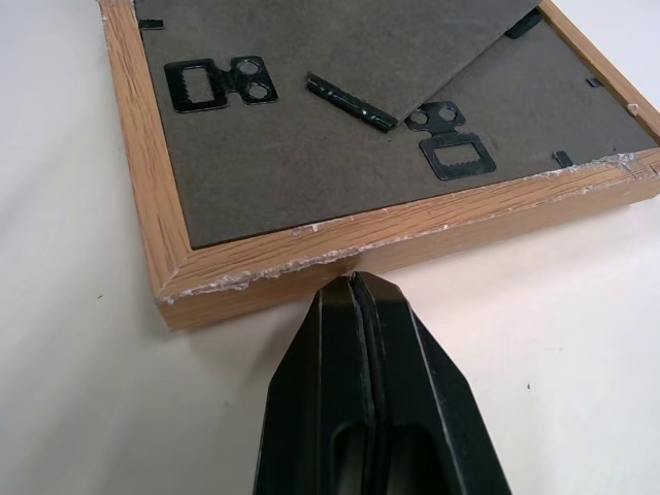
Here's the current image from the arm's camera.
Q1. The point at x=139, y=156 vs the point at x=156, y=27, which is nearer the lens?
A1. The point at x=139, y=156

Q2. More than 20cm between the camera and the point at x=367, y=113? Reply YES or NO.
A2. NO

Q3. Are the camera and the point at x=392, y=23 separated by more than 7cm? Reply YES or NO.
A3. YES

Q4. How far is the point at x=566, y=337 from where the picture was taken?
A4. 12cm

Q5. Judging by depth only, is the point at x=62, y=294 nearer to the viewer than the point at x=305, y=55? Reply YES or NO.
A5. YES

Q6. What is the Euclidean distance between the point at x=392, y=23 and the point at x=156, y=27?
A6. 8cm

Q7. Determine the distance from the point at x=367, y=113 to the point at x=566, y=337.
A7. 9cm

